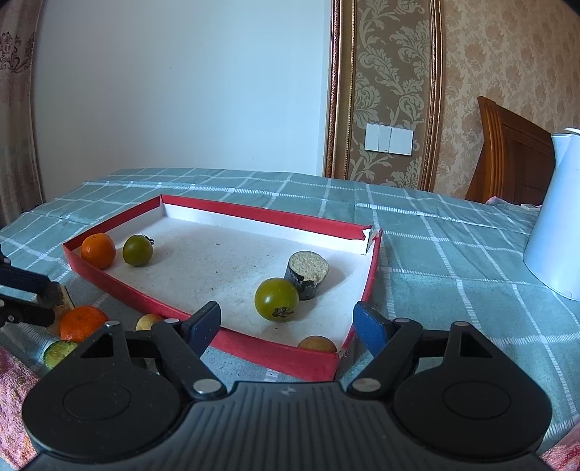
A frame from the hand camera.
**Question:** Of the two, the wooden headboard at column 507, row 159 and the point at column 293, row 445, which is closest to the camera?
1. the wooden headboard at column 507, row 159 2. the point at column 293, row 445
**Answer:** 2

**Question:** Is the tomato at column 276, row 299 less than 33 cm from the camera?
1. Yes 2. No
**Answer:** 1

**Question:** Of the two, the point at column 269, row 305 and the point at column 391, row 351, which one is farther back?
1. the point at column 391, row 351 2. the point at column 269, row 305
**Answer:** 2

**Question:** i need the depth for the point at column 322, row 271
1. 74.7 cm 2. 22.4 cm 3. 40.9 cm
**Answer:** 2

